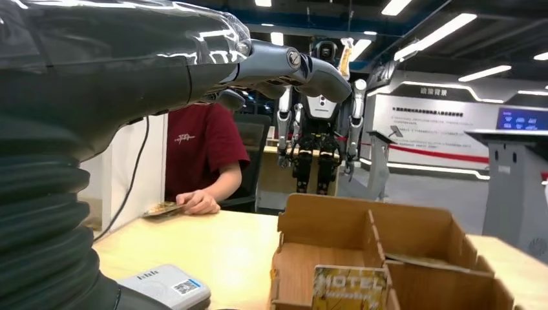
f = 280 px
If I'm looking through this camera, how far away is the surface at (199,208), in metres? 0.609
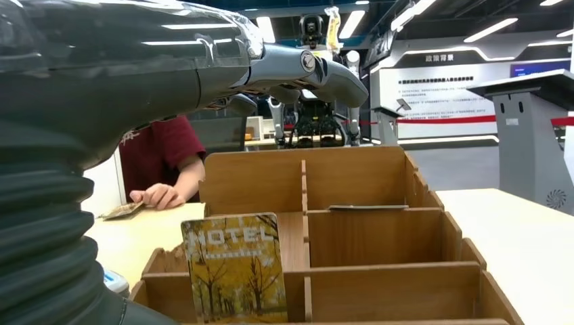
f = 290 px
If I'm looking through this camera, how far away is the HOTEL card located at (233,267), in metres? 0.165
